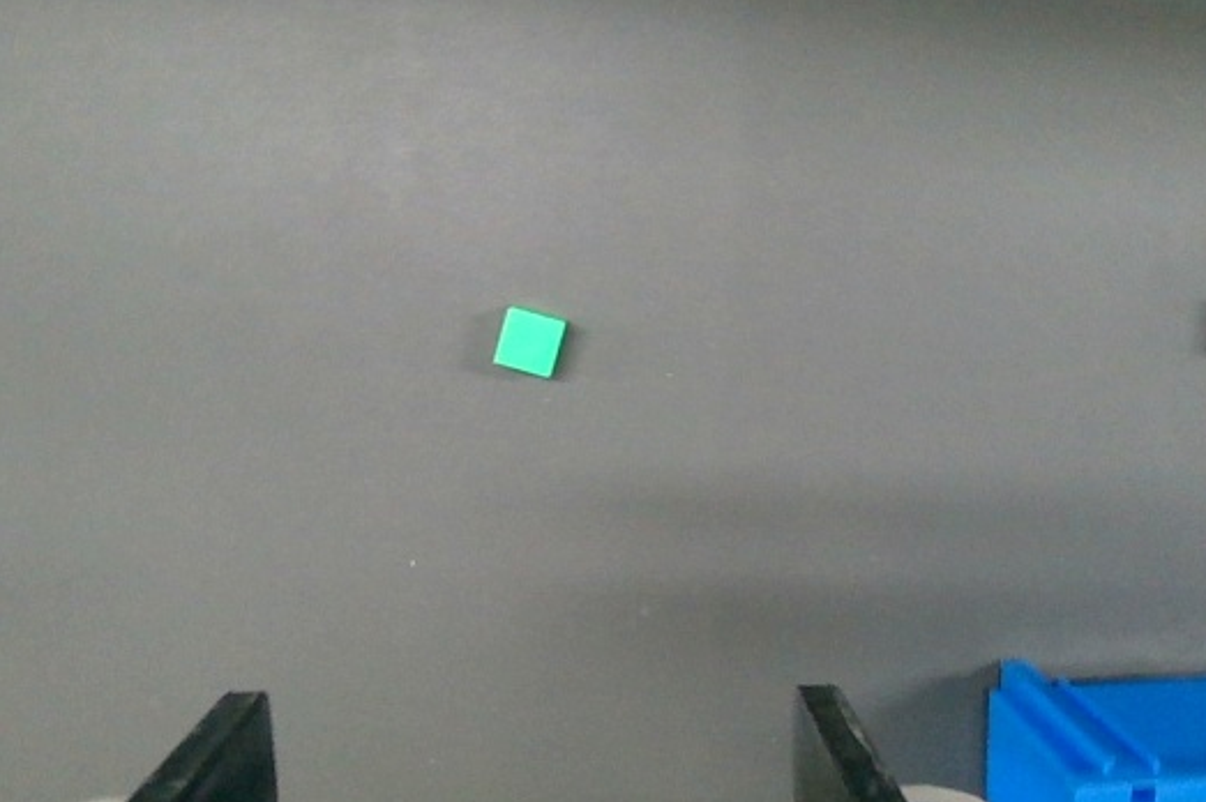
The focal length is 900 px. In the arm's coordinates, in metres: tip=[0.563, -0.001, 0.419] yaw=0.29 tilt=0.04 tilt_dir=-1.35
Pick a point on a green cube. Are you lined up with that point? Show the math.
Green cube: pixel (531, 342)
Going straight down, the gripper lands at: (579, 421)
Offset right in the picture ≈ -0.029 m
Offset up in the picture ≈ 0.053 m
Picture right, in the arm's axes = (cos(yaw), sin(yaw)) = (cos(0.29), sin(0.29)) = (0.958, 0.286)
Picture up, in the arm's axes = (-sin(yaw), cos(yaw)) = (-0.286, 0.958)
Move = offset right × picture right + offset up × picture up = -0.029 × (0.958, 0.286) + 0.053 × (-0.286, 0.958) = (-0.043, 0.042) m
Target = tip + move = (0.563, -0.001) + (-0.043, 0.042) = (0.520, 0.041) m
Distance to move = √((-0.043)² + 0.042²) = 0.060 m
Lined up (within 0.02 m)? 0.060 ≥ 0.02, so no
